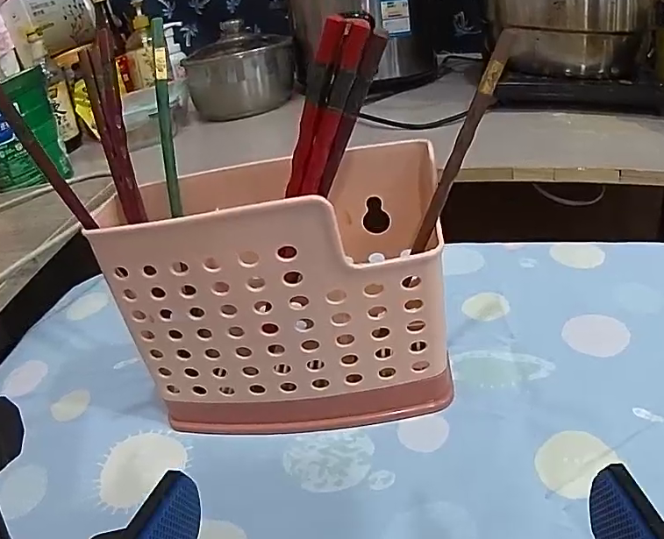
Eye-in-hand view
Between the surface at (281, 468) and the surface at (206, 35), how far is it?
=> 1.113 m
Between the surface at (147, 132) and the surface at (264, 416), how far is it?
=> 0.605 m
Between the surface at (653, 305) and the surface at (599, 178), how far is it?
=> 0.205 m
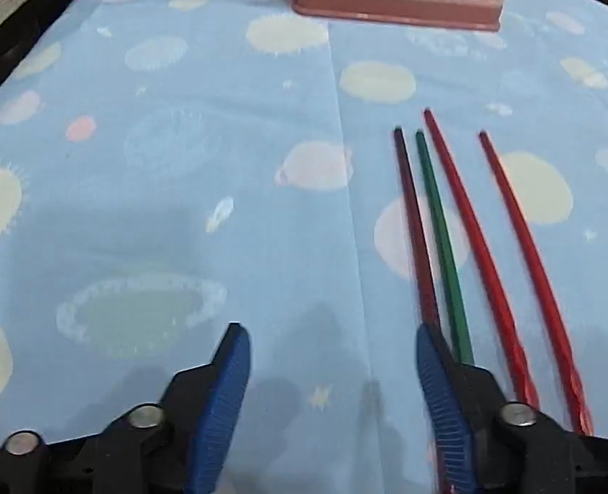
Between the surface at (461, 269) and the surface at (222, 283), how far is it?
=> 0.108 m
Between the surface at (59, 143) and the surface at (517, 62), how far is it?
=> 0.338 m
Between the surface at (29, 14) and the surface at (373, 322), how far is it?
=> 0.415 m
